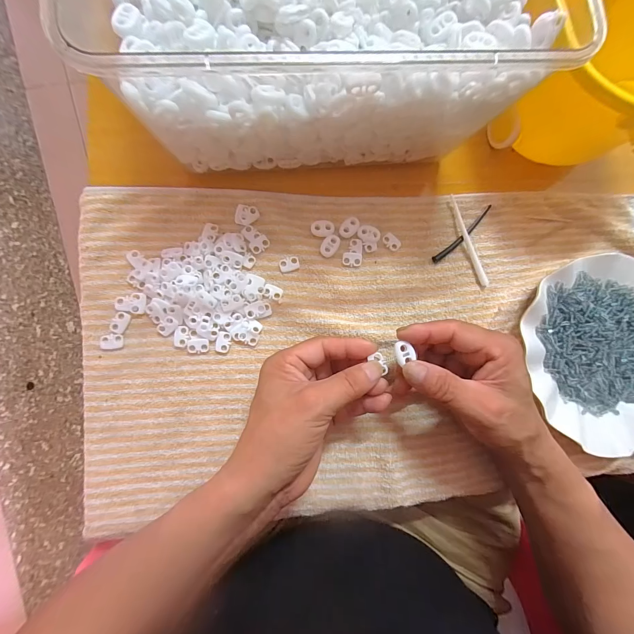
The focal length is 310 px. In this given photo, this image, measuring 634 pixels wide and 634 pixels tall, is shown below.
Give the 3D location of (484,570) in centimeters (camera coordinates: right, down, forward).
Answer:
(17.9, 27.2, 33.3)

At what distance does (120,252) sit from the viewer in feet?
0.910

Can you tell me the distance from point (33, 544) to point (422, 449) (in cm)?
89.0

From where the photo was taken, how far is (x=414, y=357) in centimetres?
24.0

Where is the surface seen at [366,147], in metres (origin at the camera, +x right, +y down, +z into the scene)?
(0.042, -0.144, 0.265)

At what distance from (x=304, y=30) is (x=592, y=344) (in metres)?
0.367

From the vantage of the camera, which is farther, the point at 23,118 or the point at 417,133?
the point at 23,118

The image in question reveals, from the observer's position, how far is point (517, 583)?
1.192 ft

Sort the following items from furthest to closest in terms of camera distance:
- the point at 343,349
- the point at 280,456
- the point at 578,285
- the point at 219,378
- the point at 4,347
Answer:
the point at 4,347 > the point at 578,285 > the point at 219,378 > the point at 343,349 > the point at 280,456

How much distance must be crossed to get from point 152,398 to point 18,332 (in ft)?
2.344

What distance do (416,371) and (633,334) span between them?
0.833ft

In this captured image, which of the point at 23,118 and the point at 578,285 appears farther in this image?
the point at 23,118

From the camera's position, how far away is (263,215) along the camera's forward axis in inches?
11.41

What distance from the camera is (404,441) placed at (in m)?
0.289

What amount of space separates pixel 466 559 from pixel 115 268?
457 millimetres

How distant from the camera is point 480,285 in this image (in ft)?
1.017

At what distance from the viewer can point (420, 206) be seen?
311 millimetres

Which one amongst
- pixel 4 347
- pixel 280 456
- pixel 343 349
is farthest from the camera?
pixel 4 347

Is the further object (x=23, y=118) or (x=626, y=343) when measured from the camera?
(x=23, y=118)

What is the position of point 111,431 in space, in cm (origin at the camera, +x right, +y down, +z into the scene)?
(-17.3, 9.7, 26.2)

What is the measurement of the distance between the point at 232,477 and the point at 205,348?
4.59 inches

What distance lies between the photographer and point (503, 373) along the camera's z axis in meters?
0.223

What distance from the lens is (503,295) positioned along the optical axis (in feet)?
1.020
